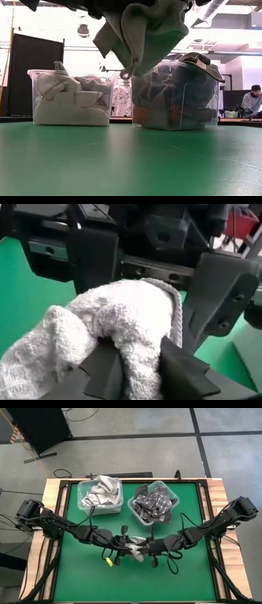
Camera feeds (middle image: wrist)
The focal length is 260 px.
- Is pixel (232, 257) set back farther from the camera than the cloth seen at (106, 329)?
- Yes.
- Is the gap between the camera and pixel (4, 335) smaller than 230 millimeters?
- No.
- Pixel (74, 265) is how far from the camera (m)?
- Approximately 0.158 meters.
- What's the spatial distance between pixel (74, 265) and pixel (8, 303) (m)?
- Around 0.285 meters, point to point.
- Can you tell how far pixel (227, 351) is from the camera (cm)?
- Around 46.7 centimeters.
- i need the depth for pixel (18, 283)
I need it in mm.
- Around 440 millimeters.
